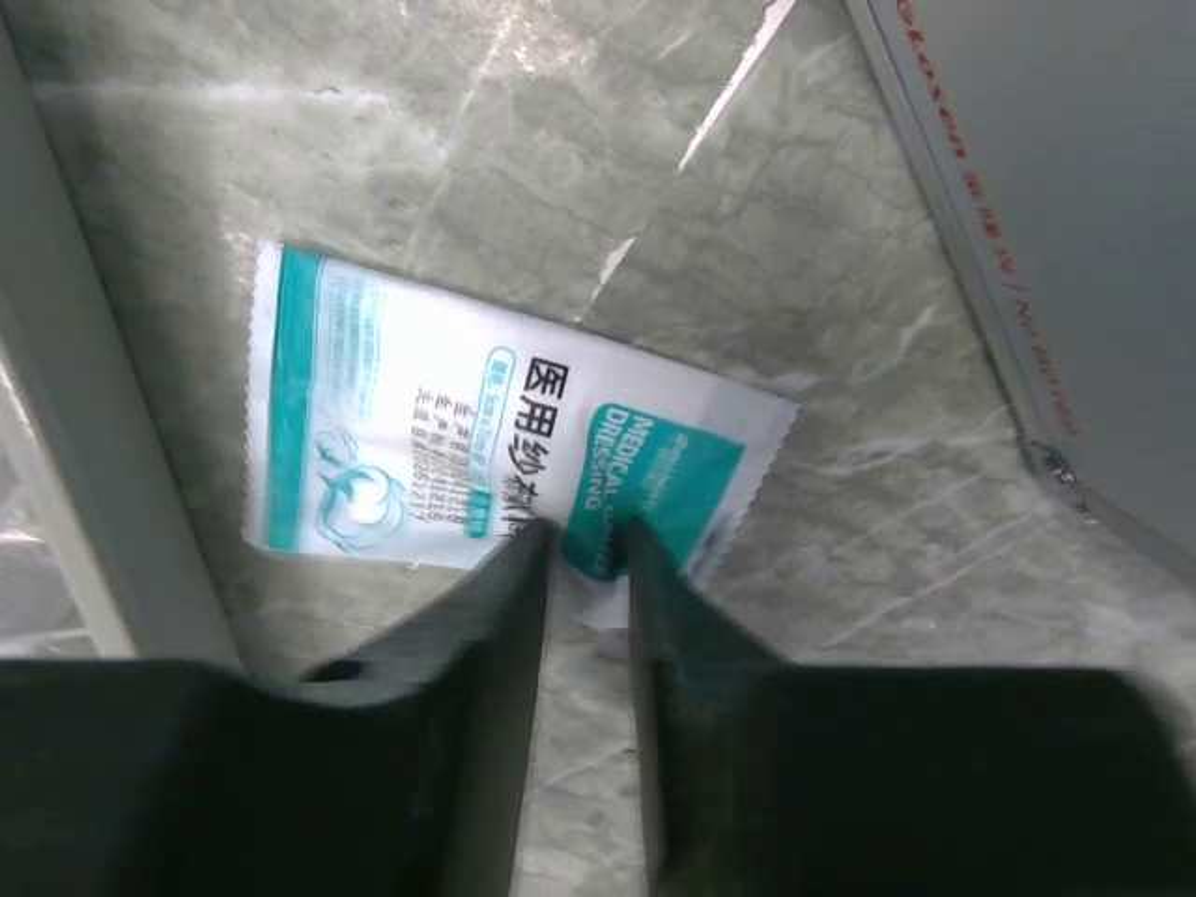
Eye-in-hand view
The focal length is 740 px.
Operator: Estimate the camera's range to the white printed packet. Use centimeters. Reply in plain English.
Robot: The estimated depth of the white printed packet from the camera is 14.1 cm.
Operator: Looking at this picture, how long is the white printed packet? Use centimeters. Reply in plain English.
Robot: The estimated length of the white printed packet is 9.8 cm.
